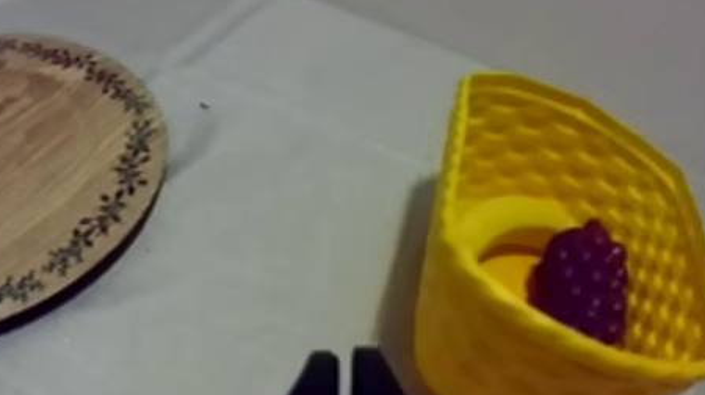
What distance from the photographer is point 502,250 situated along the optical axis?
0.409 metres

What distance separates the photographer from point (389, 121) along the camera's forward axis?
0.511 meters

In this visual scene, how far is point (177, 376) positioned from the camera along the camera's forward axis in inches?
11.45

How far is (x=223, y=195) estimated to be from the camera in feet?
1.301

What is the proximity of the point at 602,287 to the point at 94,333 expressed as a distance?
29.7 cm

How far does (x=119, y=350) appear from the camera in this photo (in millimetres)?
292

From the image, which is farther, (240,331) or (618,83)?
(618,83)

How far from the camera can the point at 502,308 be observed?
244 millimetres

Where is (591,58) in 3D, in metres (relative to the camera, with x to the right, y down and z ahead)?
(0.259, -0.154, 0.618)

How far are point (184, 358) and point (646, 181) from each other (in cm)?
32.6

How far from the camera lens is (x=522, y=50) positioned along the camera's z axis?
0.636 meters

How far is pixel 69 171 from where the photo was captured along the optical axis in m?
0.368

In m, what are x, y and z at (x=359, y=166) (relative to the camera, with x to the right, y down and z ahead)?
(0.005, -0.023, 0.454)

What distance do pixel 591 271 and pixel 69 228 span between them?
1.042ft

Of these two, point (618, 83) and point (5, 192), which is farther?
point (618, 83)

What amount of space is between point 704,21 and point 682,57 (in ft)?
0.160

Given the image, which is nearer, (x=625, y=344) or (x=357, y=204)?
(x=625, y=344)

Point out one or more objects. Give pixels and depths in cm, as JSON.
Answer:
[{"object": "grapes", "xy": [583, 279], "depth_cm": 35.8}, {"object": "basket", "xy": [517, 359], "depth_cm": 25.6}]
